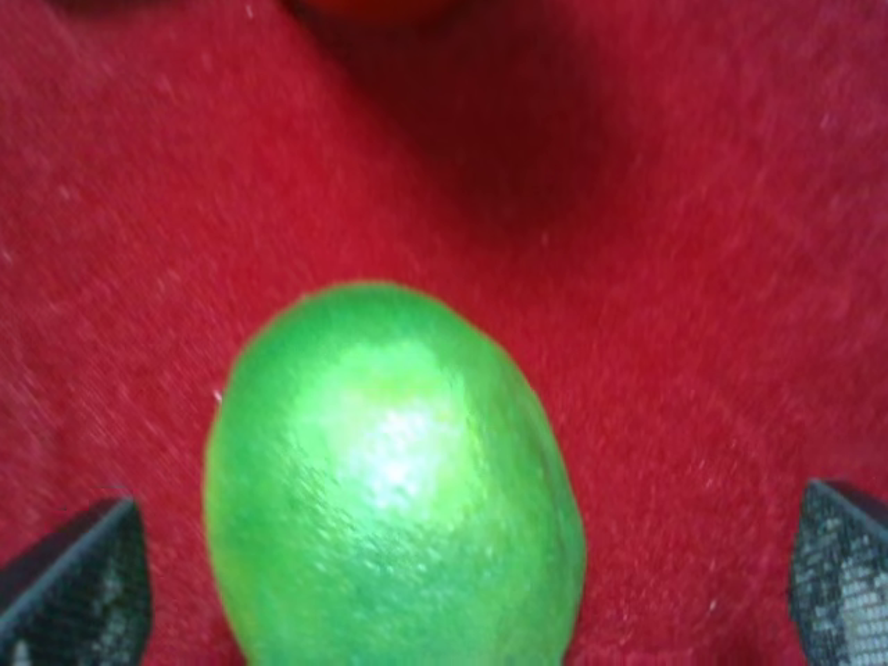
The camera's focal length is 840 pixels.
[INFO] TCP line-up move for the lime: left 10 millimetres, up 5 millimetres
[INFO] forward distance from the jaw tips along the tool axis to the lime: 7 millimetres
